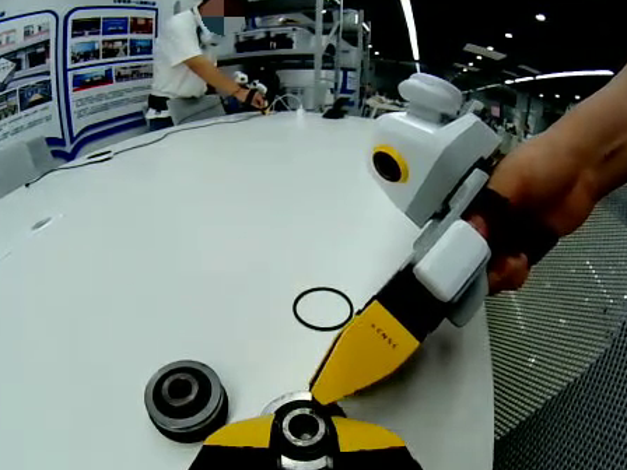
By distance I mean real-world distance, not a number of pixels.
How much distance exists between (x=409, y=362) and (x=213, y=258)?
18.7 centimetres

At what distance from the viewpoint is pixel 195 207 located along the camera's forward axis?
1.175 feet

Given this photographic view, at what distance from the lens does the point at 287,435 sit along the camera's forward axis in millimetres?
103

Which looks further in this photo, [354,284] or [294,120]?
[294,120]

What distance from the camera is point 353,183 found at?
0.460 metres

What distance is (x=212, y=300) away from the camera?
0.208m

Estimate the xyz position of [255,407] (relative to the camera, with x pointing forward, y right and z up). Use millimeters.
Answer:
(134, -30, -90)

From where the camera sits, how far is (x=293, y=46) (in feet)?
6.925

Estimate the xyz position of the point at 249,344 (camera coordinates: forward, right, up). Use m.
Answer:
(0.173, -0.040, -0.068)

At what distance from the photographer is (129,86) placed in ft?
6.373

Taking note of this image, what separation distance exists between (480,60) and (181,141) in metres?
6.583

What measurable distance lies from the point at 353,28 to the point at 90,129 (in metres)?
2.994

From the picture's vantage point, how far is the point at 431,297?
119mm

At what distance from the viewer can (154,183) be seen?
1.492 ft

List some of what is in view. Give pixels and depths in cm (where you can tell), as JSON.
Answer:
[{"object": "metal wheel", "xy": [304, 431], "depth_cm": 10.9}, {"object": "ceiling light strips", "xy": [409, 21]}]

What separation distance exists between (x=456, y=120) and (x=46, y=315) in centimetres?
34.0

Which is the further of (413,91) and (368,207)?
(368,207)

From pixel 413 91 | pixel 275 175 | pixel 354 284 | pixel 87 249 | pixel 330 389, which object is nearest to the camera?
pixel 330 389
